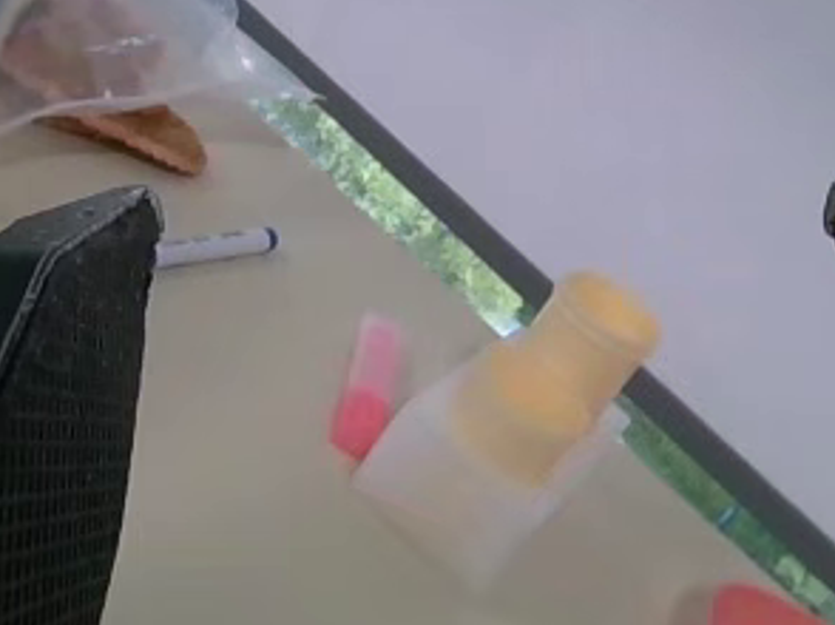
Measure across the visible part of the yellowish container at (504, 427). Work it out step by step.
Physical size ≈ 15.5 cm
Edge pixels: (409, 539), (624, 289)
Apparent size = √((624 − 409)² + (539 − 289)²) = 330 px
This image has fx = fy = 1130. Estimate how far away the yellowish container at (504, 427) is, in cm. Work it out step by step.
Distance from the camera = focal length × physical size ÷ apparent size = 1130 × 15.5 ÷ 330 = 53.1 cm
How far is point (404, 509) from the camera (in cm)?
47.9
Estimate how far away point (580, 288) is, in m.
0.53
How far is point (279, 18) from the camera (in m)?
0.94
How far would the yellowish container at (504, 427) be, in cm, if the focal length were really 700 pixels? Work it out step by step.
Distance from the camera = focal length × physical size ÷ apparent size = 700 × 15.5 ÷ 330 = 32.9 cm
